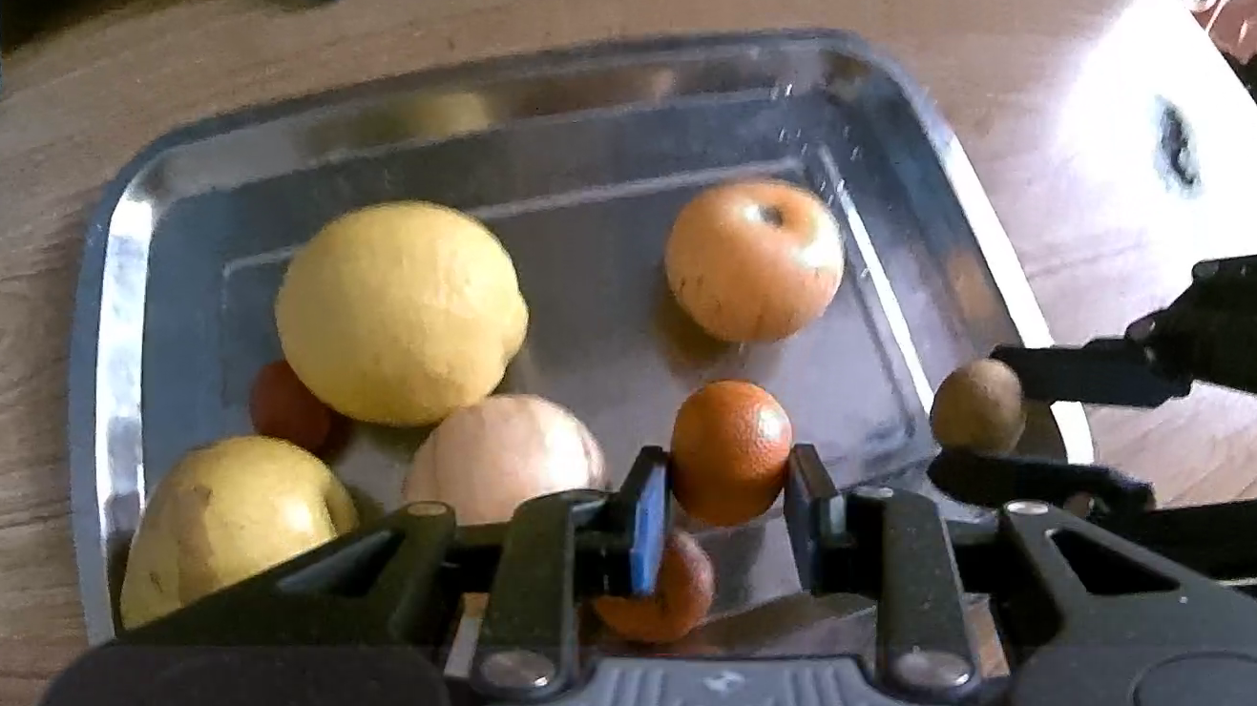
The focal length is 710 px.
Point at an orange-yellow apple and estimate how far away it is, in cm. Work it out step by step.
Position in the image: (753, 260)
Endpoints: (664, 269), (844, 254)
Size in pixels = √((844 - 664)² + (269 - 254)²) = 181 px
Physical size ≈ 5.0 cm
Distance from the camera = focal length × physical size / size in pixels = 710 × 5.0 / 181 = 19.6 cm
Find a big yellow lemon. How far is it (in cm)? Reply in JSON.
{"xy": [400, 313], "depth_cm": 14.4}
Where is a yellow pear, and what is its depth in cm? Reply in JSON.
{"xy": [234, 517], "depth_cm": 11.4}
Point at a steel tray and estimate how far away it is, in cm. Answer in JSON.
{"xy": [549, 60], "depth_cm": 22.6}
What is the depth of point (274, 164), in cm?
20.0
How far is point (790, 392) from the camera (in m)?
0.205
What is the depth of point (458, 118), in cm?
21.9
